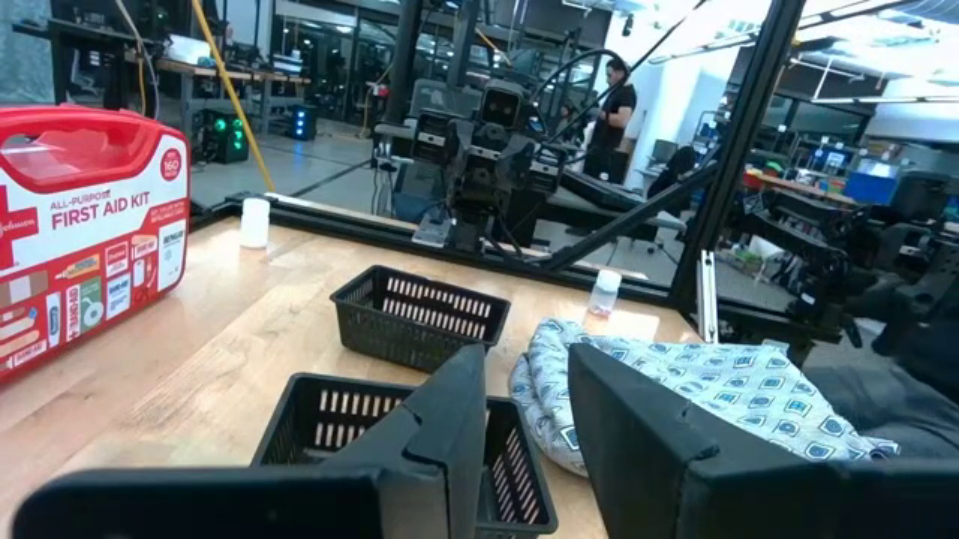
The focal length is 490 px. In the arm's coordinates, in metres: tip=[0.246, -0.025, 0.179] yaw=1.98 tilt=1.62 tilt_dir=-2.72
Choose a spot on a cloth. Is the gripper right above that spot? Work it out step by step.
Cloth: at (740, 381)
Where the gripper would land: below the picture
Offset right in the picture ≈ 0.276 m
Offset up in the picture ≈ 0.326 m
Picture right, in the arm's axes = (cos(yaw), sin(yaw)) = (cos(1.98), sin(1.98)) = (-0.398, 0.917)
Picture up, in the arm's axes = (-sin(yaw), cos(yaw)) = (-0.917, -0.398)
Move = offset right × picture right + offset up × picture up = 0.276 × (-0.398, 0.917) + 0.326 × (-0.917, -0.398) = (-0.409, 0.123) m
New position = tip + move = (0.246, -0.025) + (-0.409, 0.123) = (-0.163, 0.098) m
Length of the move = √((-0.409)² + 0.123²) = 0.427 m
Lined up (within 0.02 m)? 0.427 ≥ 0.02, so no
